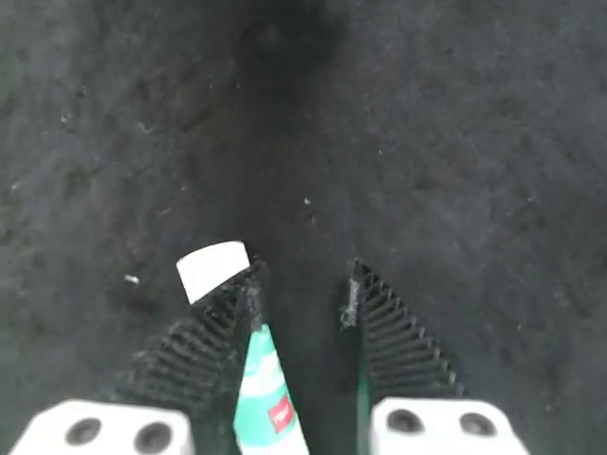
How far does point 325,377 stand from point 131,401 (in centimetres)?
7.8

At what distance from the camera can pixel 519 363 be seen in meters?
0.146

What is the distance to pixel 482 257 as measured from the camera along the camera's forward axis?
0.455ft

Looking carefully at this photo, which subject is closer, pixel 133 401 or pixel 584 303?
pixel 133 401

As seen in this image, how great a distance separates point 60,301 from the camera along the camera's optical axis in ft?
0.466

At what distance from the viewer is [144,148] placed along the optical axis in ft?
0.434

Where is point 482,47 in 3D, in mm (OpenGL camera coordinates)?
(54, 51, -127)

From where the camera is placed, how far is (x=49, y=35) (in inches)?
4.98

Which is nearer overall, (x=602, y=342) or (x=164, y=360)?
(x=164, y=360)

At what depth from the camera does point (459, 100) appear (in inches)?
5.10

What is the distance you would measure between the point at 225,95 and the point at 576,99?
0.105 m

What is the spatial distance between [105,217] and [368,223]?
0.083m

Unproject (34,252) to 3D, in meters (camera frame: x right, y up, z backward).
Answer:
(-0.085, -0.010, -0.139)

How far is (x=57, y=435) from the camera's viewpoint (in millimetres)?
72

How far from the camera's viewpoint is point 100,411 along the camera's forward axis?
7.6cm

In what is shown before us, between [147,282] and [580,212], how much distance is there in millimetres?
140

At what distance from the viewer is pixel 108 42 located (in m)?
0.127

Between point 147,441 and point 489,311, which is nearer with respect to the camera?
point 147,441

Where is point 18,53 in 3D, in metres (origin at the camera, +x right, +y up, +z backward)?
(-0.083, 0.050, -0.127)

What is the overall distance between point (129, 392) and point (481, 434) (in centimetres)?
6.6

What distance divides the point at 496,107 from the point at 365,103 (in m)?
0.039
